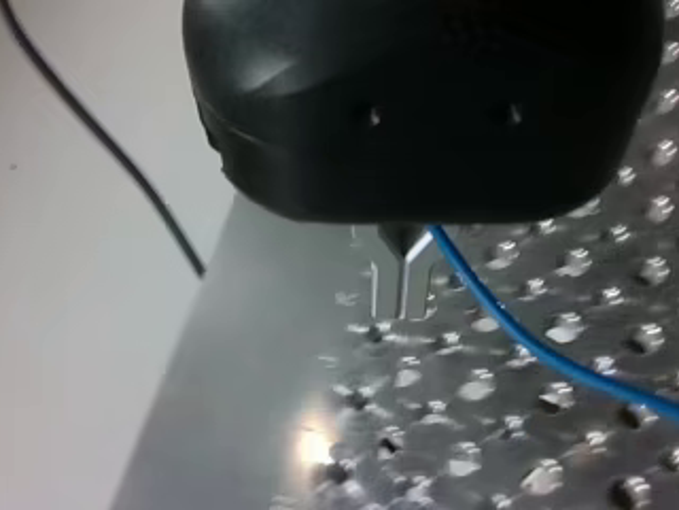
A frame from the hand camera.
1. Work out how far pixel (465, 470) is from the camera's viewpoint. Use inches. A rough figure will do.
7 inches
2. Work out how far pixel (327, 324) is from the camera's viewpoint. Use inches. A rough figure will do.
8 inches
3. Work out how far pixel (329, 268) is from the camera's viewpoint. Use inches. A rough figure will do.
8 inches
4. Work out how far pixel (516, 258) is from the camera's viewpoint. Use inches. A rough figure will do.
7 inches
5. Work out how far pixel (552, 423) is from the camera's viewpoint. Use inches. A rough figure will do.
7 inches
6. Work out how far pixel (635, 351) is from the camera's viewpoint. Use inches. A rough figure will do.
7 inches
